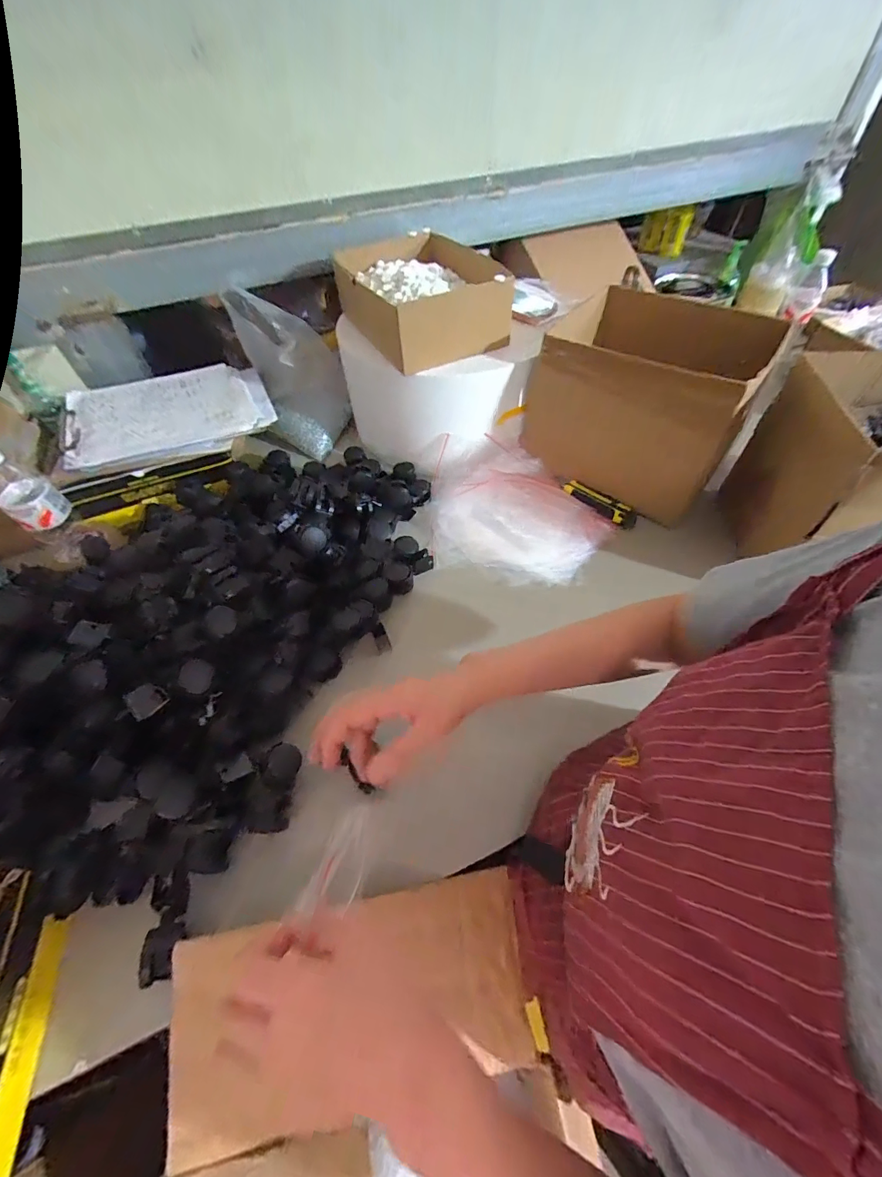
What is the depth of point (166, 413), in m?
0.777
